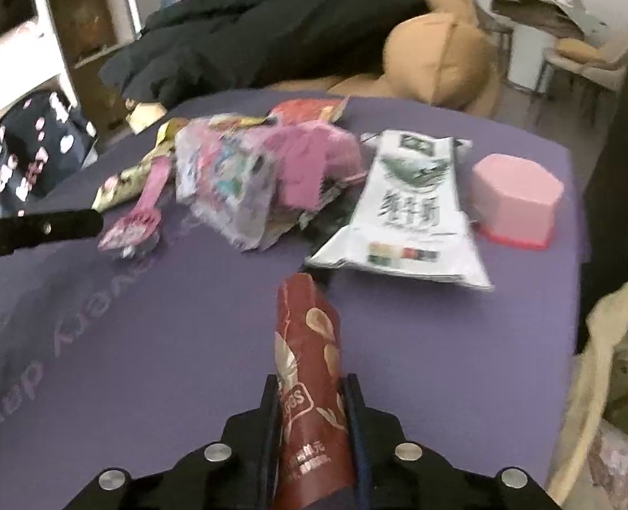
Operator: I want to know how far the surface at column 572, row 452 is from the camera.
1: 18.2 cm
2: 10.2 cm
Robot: 2
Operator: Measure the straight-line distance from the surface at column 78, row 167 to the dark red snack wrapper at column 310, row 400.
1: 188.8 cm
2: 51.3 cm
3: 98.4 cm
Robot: 1
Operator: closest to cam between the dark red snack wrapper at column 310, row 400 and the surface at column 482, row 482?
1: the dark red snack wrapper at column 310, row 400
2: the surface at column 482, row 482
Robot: 2
